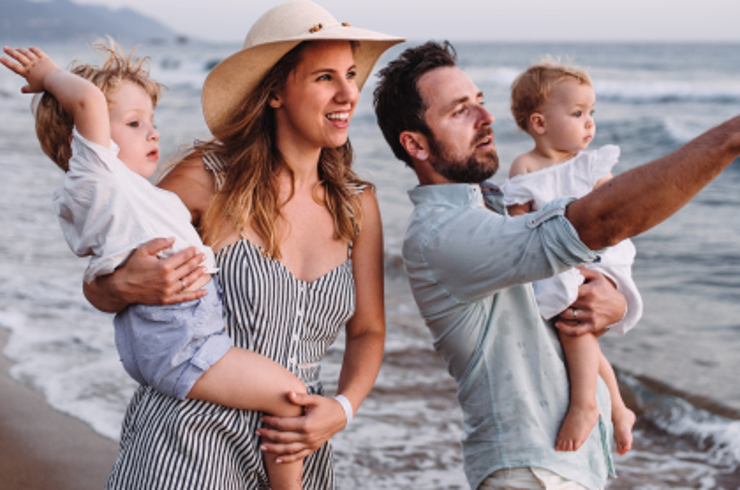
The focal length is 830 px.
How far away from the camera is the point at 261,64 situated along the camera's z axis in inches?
99.1

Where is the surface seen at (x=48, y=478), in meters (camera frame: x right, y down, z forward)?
(-1.53, 1.11, 4.07)

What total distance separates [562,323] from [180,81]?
39.6m

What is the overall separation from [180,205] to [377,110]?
0.66 m

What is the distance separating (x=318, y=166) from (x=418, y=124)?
1.41 ft

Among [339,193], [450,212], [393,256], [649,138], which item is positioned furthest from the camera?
[649,138]

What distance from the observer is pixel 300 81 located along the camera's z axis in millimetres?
2482

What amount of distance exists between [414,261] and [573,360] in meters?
0.55

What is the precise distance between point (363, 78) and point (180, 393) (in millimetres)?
1349

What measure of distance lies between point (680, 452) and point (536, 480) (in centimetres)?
299

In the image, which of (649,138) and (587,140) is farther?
(649,138)

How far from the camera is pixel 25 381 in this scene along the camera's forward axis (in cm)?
518

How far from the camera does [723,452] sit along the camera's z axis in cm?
476

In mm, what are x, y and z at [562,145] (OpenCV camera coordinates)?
(691, -356, 2942)

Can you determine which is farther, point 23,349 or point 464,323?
point 23,349

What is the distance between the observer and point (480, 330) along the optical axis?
229 cm

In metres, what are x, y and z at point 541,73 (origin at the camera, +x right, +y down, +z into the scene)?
(0.63, -0.63, 2.99)

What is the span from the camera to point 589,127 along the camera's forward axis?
2926 millimetres

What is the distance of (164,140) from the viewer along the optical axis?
17.8 metres

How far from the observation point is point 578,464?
2.29 m

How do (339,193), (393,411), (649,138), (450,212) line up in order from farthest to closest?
(649,138) → (393,411) → (339,193) → (450,212)

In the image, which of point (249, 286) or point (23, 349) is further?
point (23, 349)

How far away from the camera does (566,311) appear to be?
237 cm
